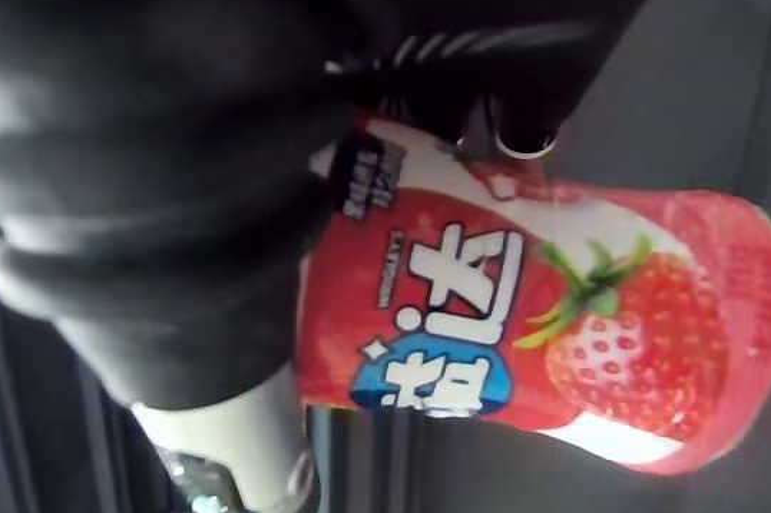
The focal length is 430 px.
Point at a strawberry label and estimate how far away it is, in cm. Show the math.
Location: (614, 323)
Endpoints: (514, 425), (564, 182)
Span in the image = √((564 − 514)² + (425 − 182)²) = 248 px
Actual span ≈ 5.1 cm
Depth = focal length × actual span / span in the image = 430 × 5.1 / 248 = 8.8 cm
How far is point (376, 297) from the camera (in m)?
0.082
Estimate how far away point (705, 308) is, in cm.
8.7
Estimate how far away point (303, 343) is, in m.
0.082
